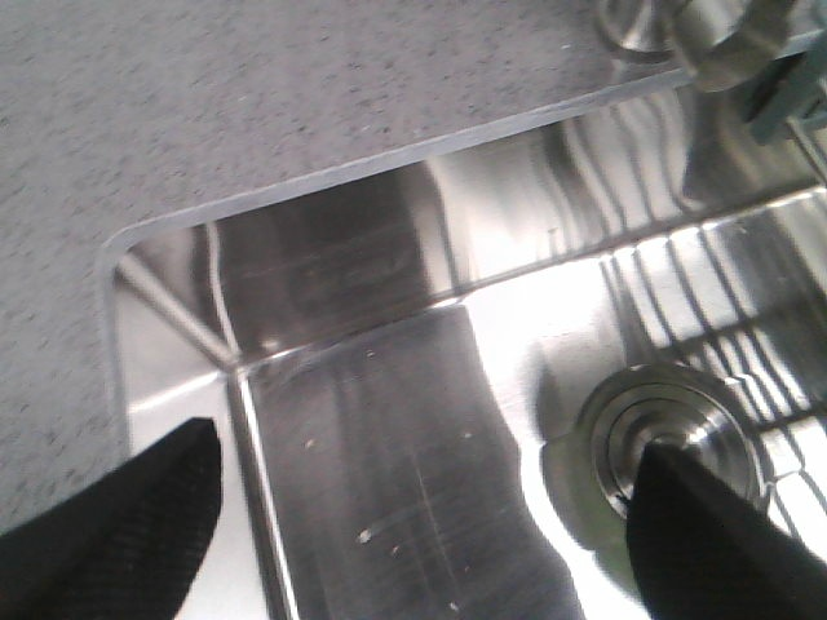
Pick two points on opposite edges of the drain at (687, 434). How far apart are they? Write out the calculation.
Actual size ≈ 12.1 cm
Edges: (591, 445), (750, 428)
Size in pixels = √((750 − 591)² + (445 − 428)²) = 160 px
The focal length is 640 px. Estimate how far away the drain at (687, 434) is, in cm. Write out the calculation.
Depth = focal length × actual size / size in pixels = 640 × 12.1 / 160 = 48.4 cm
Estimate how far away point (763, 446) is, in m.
0.48
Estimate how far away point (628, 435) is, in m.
0.48
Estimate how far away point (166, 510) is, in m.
0.10
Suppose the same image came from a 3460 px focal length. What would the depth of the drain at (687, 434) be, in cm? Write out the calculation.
Depth = focal length × actual size / size in pixels = 3460 × 12.1 / 160 = 261.7 cm
